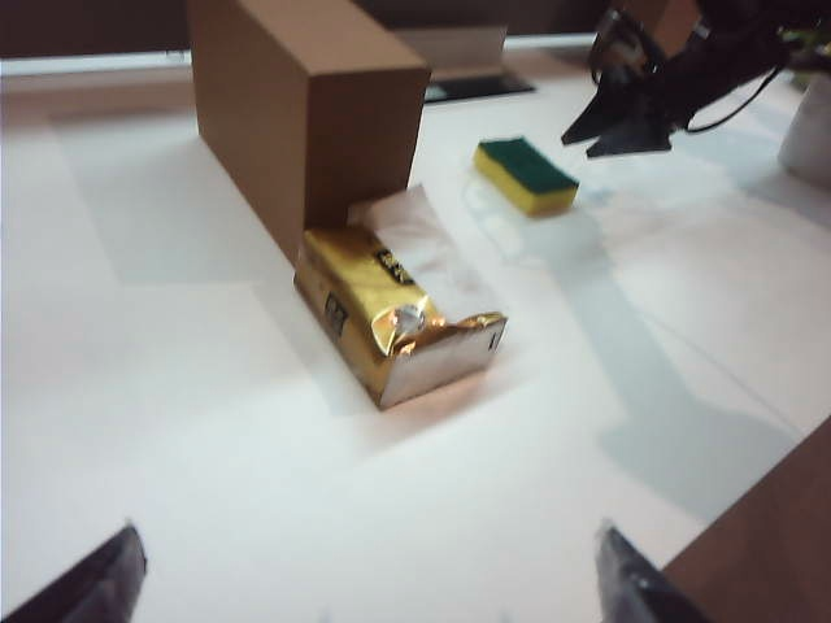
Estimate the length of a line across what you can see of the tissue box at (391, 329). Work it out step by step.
True size: about 15.1 cm
Edges: (296, 268), (463, 375)
Apparent size = sqrt((463 - 296)^2 + (375 - 268)^2) = 198 px
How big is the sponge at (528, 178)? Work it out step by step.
True size: about 11.6 cm
Edges: (484, 142), (564, 208)
Apparent size = sqrt((564 - 484)^2 + (208 - 142)^2) = 104 px
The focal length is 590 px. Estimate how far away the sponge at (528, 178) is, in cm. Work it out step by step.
Depth = focal length * true size / apparent size = 590 * 11.6 / 104 = 65.8 cm
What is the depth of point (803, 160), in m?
0.845
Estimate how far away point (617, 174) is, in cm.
74.1
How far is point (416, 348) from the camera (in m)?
0.376
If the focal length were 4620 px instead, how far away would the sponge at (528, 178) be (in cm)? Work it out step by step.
Depth = focal length * true size / apparent size = 4620 * 11.6 / 104 = 515.3 cm
